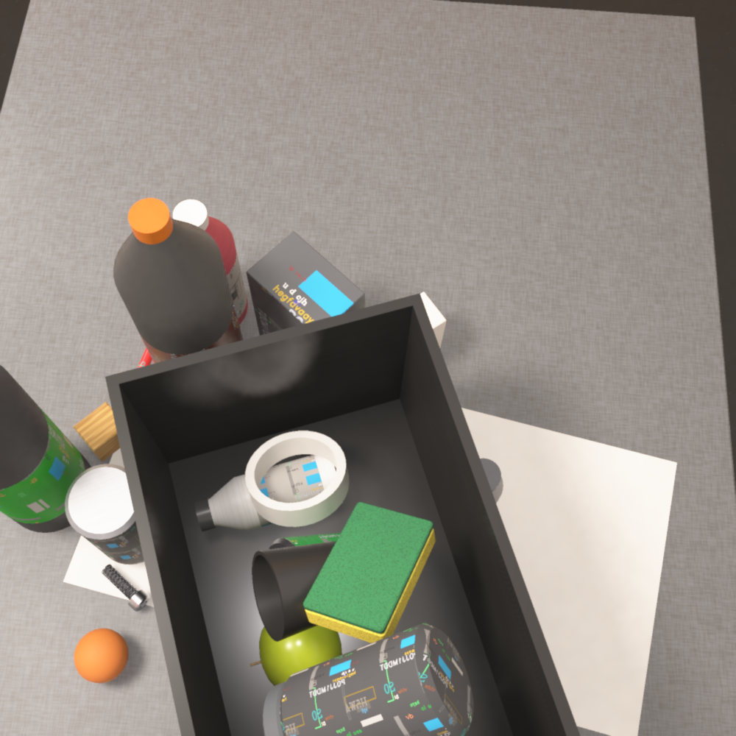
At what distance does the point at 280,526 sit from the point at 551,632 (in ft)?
0.905

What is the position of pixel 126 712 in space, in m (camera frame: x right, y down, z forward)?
(-0.219, 0.311, 0.843)

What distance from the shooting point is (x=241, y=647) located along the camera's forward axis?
2.831 feet

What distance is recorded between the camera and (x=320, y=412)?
92.6 cm

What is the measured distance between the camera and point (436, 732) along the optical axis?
611 millimetres

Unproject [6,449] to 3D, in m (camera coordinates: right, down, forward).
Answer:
(-0.275, 0.062, 0.710)

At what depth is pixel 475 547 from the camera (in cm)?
77.7

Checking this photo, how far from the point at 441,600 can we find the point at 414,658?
27.1cm

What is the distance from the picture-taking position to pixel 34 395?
958 mm

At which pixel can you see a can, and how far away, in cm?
[105, 513], 78.8 cm

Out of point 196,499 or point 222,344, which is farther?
point 196,499

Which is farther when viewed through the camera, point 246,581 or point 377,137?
point 377,137

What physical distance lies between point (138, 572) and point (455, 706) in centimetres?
38.7

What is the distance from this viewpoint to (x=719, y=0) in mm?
2392

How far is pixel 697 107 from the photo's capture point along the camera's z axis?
1.112 m

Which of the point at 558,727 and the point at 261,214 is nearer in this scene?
the point at 558,727

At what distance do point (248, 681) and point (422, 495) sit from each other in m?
0.239

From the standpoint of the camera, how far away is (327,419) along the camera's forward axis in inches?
37.40
